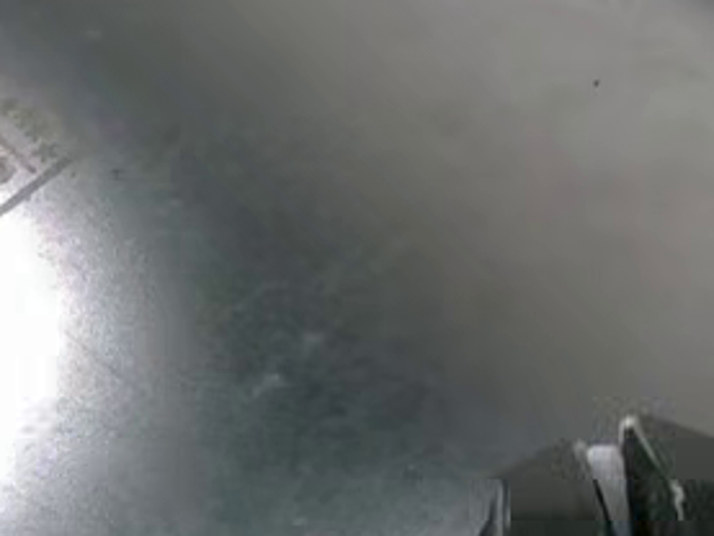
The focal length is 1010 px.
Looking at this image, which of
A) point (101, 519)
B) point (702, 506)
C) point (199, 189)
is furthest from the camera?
point (199, 189)

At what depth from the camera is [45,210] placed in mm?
131

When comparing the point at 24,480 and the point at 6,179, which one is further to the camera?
the point at 6,179

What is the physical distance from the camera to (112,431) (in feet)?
0.373

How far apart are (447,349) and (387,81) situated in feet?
0.130

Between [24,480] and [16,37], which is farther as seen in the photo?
[16,37]

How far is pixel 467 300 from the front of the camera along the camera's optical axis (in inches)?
4.58

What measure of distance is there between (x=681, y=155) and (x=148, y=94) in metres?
0.069

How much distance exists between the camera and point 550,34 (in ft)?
0.445

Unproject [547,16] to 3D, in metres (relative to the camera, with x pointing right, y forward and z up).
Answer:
(0.026, 0.137, 0.033)

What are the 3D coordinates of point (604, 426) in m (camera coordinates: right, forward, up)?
(0.026, 0.105, -0.017)

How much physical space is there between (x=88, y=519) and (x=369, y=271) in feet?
0.135

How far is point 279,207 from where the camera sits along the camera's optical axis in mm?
127

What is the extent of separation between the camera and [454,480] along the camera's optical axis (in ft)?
0.343

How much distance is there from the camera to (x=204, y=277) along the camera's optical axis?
12.3 cm

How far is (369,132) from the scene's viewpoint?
0.429ft

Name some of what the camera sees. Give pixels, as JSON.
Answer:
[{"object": "blue-white capsule", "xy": [599, 467]}]
